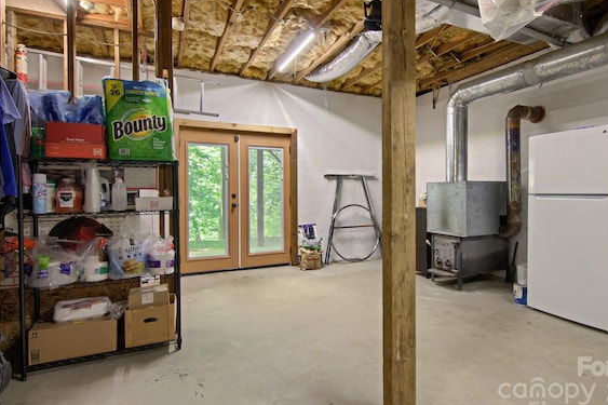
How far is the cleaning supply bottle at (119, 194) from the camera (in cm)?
247.1
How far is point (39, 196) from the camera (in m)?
2.197
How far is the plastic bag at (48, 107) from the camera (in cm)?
228.1
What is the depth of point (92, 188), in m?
2.344
